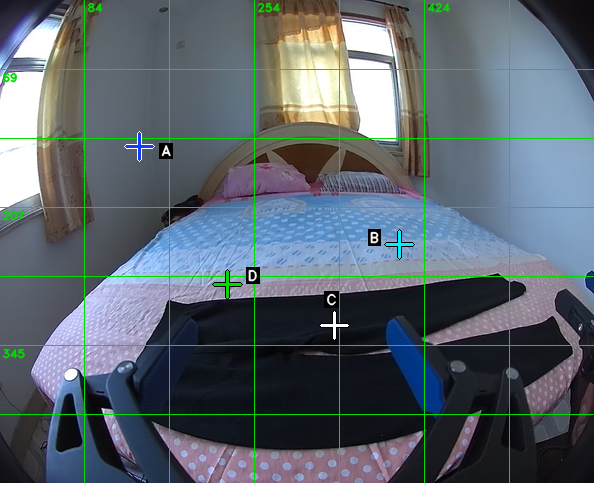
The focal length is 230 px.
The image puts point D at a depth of 53.2 centimetres.
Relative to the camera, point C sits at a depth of 37.3 centimetres.
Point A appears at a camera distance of 154.1 centimetres.
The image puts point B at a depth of 68.6 centimetres.
